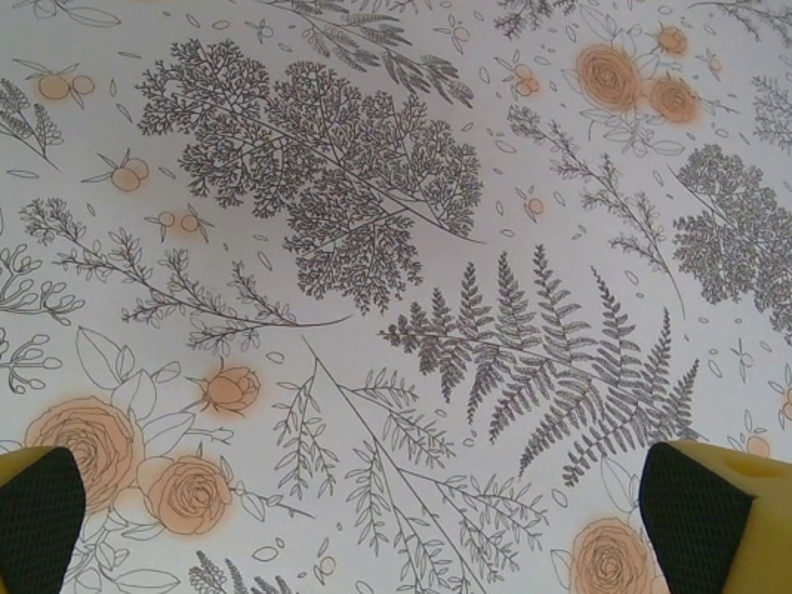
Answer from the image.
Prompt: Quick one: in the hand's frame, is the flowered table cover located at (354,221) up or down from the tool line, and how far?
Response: Down: 2.2cm.

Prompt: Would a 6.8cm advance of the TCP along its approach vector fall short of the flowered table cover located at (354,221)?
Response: Yes.

